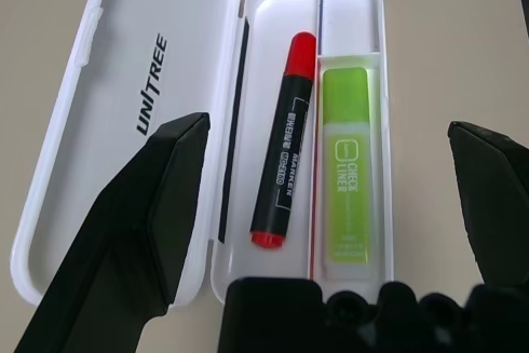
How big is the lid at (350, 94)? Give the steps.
Physical size ≈ 2.5 cm
Edges: (323, 96), (367, 94)
Size in pixels = √((367 - 323)² + (96 - 94)²) = 44 px
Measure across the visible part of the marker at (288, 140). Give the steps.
Physical size ≈ 1.7 cm
Edges: (270, 137), (300, 143)
Size in pixels = √((300 - 270)² + (143 - 137)²) = 31 px
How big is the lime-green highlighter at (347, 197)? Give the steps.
Physical size ≈ 11.4 cm
Edges: (347, 68), (347, 279)
Size in pixels = 279 - 68 = 211 px
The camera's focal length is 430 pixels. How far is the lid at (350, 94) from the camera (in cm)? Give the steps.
Depth = focal length × physical size / size in pixels = 430 × 2.5 / 44 = 24.4 cm
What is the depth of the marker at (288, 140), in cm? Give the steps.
Depth = focal length × physical size / size in pixels = 430 × 1.7 / 31 = 23.6 cm
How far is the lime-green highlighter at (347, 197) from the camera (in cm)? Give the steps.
Depth = focal length × physical size / size in pixels = 430 × 11.4 / 211 = 23.2 cm
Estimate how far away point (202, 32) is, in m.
0.247
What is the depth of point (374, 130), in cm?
23.4
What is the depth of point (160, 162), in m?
0.093
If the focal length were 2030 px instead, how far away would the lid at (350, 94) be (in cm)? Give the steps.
Depth = focal length × physical size / size in pixels = 2030 × 2.5 / 44 = 115.3 cm
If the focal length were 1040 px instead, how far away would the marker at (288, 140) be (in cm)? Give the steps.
Depth = focal length × physical size / size in pixels = 1040 × 1.7 / 31 = 57.0 cm
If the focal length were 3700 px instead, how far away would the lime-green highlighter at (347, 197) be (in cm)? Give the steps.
Depth = focal length × physical size / size in pixels = 3700 × 11.4 / 211 = 199.9 cm
